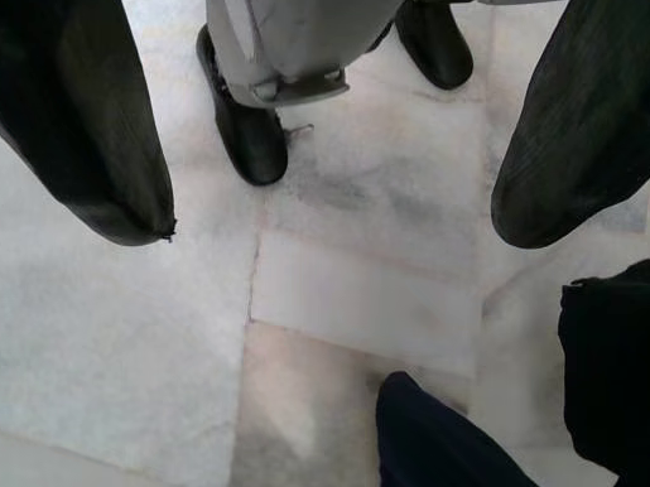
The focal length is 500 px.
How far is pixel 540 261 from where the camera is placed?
2.130 feet

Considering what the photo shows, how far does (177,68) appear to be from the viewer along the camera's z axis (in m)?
0.570

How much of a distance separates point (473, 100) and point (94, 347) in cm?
54.0

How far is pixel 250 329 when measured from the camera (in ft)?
1.902

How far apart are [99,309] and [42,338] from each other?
0.227 feet

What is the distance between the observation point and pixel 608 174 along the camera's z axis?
73mm

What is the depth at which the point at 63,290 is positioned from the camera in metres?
0.553

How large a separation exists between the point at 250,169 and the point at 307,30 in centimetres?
36.9

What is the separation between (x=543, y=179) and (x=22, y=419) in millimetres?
626

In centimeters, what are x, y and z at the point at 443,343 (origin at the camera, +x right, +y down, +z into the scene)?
(14.8, 12.6, 62.1)

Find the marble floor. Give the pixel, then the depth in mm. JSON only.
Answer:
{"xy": [85, 366], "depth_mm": 553}

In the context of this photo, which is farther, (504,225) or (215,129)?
(215,129)

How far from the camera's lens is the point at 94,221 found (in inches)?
3.22

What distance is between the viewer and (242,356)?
0.578 metres

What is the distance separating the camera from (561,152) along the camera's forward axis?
0.254ft

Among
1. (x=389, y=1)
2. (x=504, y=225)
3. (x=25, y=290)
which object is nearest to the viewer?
(x=504, y=225)

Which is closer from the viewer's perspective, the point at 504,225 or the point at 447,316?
the point at 504,225

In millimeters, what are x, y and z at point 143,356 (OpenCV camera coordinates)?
(-207, 129, 562)
